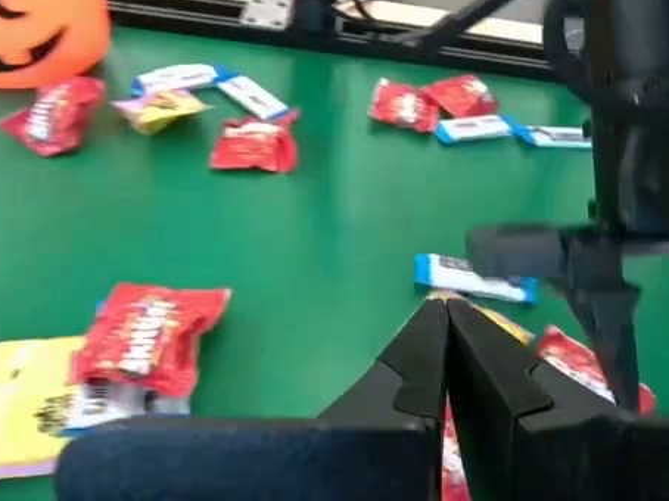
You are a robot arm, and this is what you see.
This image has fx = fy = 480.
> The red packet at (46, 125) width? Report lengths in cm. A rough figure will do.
About 8 centimeters, judging by the image.
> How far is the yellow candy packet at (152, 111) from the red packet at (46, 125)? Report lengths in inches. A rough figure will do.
3 inches
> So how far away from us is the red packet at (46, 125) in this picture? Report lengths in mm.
It's roughly 388 millimeters from the lens.
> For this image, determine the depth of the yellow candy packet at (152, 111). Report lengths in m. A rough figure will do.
The depth is 0.42 meters.
